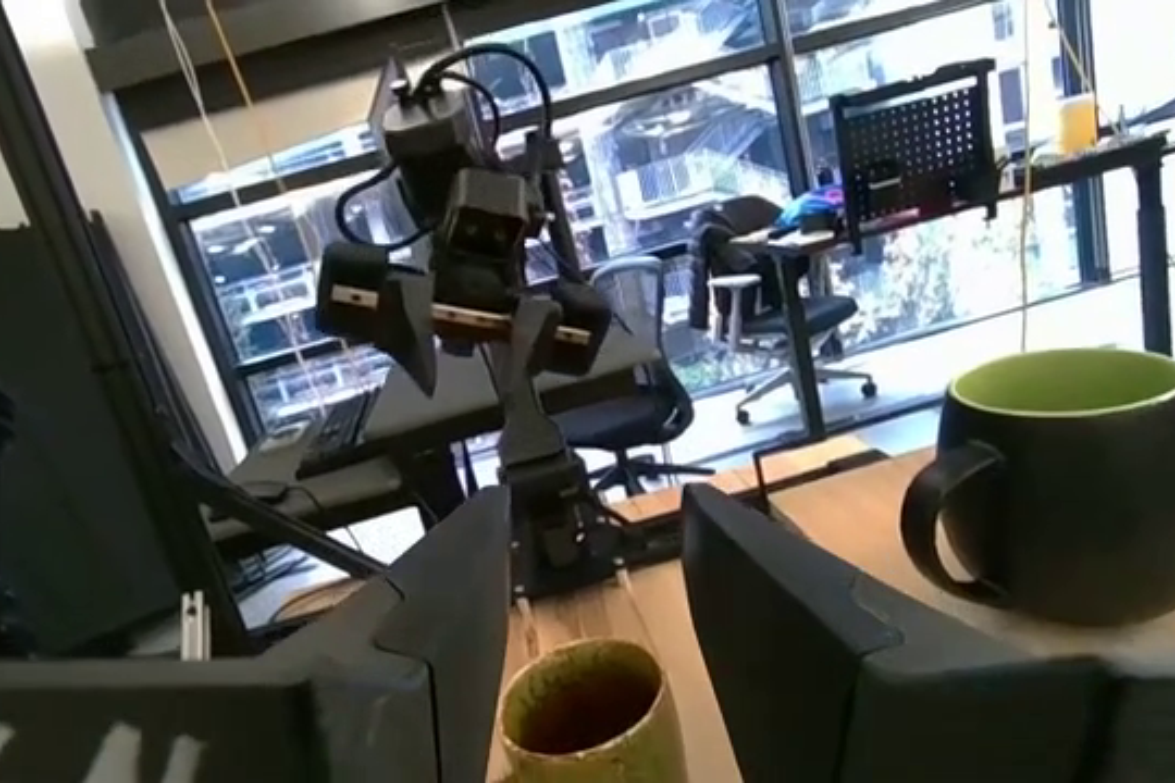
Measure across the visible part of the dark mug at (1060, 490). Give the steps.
Actual size: about 12.7 cm
Edges: (1060, 351), (1060, 620)
Apparent size = 620 - 351 = 269 px
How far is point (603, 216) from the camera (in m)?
3.686
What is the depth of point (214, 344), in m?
3.614
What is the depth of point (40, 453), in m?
2.811
